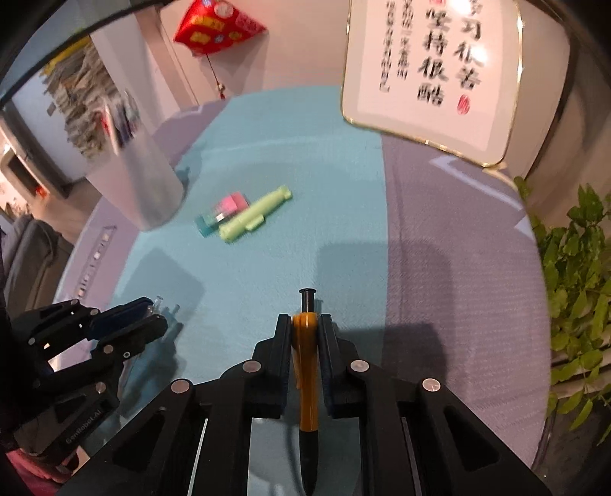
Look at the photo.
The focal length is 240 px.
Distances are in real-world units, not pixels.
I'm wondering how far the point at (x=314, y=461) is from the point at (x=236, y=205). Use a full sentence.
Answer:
A straight line from the point at (x=236, y=205) to the point at (x=314, y=461) would be 7.7 in long.
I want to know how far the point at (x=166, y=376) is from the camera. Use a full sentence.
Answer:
From where the picture was taken, the point at (x=166, y=376) is about 5.5 in away.
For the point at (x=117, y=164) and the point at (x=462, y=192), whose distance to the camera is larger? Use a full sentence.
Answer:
Out of the point at (x=117, y=164) and the point at (x=462, y=192), the one further from the camera is the point at (x=462, y=192).
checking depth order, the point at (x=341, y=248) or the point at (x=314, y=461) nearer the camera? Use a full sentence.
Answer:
Measured from the camera, the closer of the point at (x=341, y=248) and the point at (x=314, y=461) is the point at (x=314, y=461).
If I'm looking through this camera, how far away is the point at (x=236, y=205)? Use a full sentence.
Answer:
The point at (x=236, y=205) lies at roughly 7.5 in from the camera.
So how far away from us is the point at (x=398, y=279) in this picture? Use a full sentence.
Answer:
From the lens, the point at (x=398, y=279) is about 5.8 in away.
